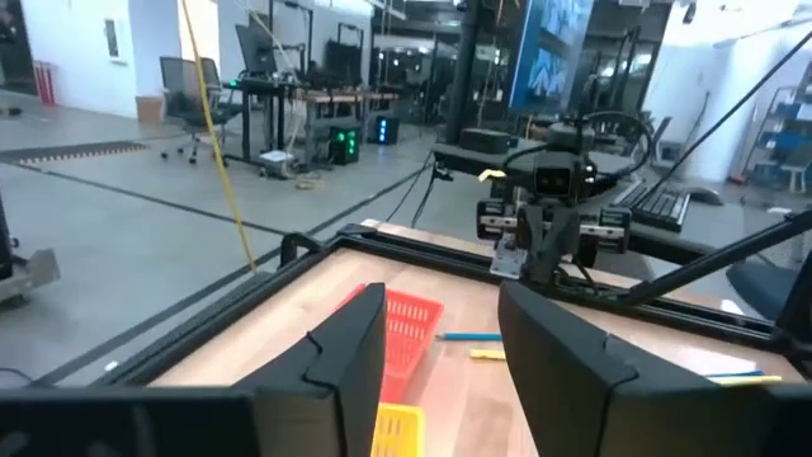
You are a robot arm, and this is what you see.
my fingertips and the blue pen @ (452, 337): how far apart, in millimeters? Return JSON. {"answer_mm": 450}
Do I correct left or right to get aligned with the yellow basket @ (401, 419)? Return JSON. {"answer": "left"}
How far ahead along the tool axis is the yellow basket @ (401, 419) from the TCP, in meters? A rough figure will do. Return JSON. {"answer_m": 0.17}
